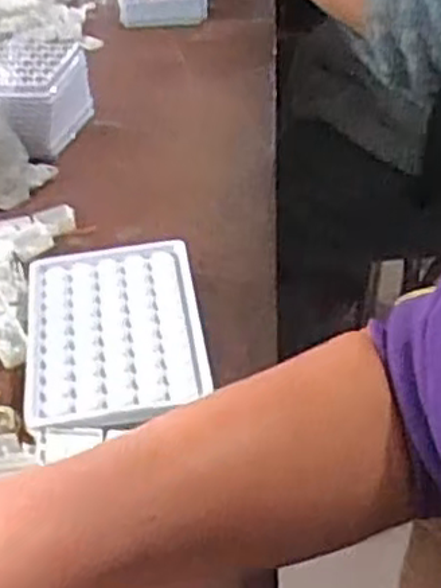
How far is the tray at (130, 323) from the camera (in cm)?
48.2
